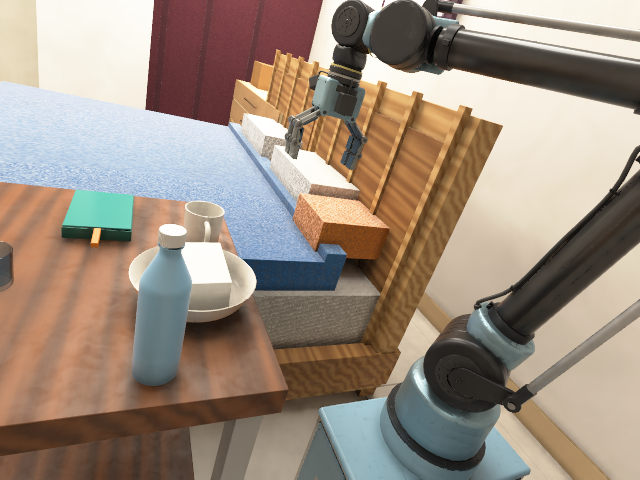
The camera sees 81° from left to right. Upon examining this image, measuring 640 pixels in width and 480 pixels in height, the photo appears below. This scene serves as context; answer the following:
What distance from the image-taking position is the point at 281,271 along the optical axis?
1235mm

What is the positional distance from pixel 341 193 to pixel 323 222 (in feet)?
1.12

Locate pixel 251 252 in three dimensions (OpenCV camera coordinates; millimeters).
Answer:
(-222, 40, 1205)

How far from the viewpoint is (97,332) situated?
0.54 m

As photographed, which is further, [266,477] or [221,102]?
[221,102]

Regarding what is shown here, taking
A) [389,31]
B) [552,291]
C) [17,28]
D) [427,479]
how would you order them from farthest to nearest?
[17,28]
[427,479]
[389,31]
[552,291]

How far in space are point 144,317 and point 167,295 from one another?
0.04 metres

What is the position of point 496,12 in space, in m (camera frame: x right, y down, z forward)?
(0.288, -0.371, 0.607)

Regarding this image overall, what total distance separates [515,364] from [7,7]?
4614 millimetres

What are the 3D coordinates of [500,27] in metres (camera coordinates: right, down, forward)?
(0.978, -1.152, 2.020)

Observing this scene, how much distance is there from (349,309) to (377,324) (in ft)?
0.47

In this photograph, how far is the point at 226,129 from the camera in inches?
105.62

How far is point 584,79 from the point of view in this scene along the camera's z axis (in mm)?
489

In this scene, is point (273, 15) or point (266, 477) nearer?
point (266, 477)

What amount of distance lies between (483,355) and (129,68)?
3593 mm

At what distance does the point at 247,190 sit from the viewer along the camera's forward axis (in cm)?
169.9

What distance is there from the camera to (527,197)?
71.62 inches

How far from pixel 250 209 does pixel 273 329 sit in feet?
1.64

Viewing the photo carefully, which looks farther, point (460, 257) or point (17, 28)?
point (17, 28)

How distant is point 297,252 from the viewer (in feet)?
4.25

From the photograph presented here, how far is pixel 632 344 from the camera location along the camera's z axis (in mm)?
1407

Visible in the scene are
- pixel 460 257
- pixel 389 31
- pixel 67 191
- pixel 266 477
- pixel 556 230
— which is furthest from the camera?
pixel 460 257

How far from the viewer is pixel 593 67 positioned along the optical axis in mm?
480
